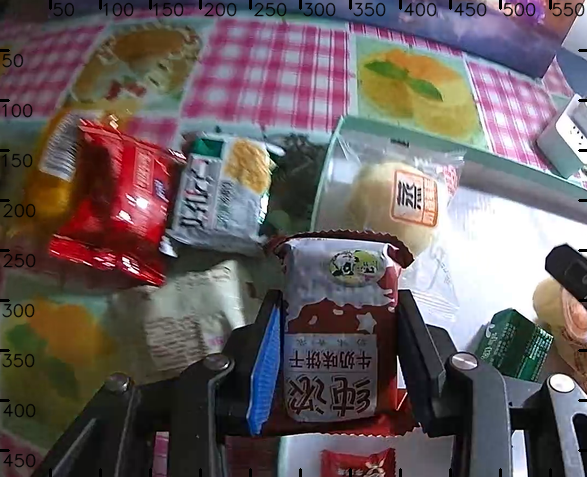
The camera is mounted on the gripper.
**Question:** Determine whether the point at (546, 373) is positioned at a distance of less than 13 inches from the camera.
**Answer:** yep

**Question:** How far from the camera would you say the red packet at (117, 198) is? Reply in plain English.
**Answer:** The red packet at (117, 198) has a depth from the camera of 6.1 inches.

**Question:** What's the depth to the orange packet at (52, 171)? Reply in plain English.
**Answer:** The orange packet at (52, 171) lies at roughly 6.1 inches from the camera.

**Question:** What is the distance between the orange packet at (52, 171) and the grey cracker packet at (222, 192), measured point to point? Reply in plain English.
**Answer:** The actual distance between the orange packet at (52, 171) and the grey cracker packet at (222, 192) is close to 4.2 inches.

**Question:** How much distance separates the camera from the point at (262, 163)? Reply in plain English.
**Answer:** The depth of the point at (262, 163) is 7.5 inches.

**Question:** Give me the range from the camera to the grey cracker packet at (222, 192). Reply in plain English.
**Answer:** Measured from the camera, the grey cracker packet at (222, 192) is 7.1 inches away.

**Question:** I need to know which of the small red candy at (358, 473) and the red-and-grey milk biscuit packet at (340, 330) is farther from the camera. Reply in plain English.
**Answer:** For the small red candy at (358, 473) versus the red-and-grey milk biscuit packet at (340, 330), the deeper object is the small red candy.

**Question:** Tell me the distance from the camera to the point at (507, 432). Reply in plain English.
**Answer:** The photo places the point at (507, 432) at a depth of 1.9 inches.

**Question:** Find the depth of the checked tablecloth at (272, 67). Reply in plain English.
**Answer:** Relative to the camera, the checked tablecloth at (272, 67) sits at a depth of 9.6 inches.

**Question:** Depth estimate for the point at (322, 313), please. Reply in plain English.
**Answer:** The camera sees the point at (322, 313) at a depth of 4.1 inches.

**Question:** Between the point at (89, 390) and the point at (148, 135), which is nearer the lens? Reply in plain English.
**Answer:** Checking the point at (148, 135) against the point at (89, 390), the one with less depth is the point at (89, 390).

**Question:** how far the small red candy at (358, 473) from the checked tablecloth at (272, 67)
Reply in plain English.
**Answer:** The straight-line distance between the small red candy at (358, 473) and the checked tablecloth at (272, 67) is 11.3 inches.

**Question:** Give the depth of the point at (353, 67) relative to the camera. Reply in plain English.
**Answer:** From where the picture was taken, the point at (353, 67) is about 9.9 inches away.

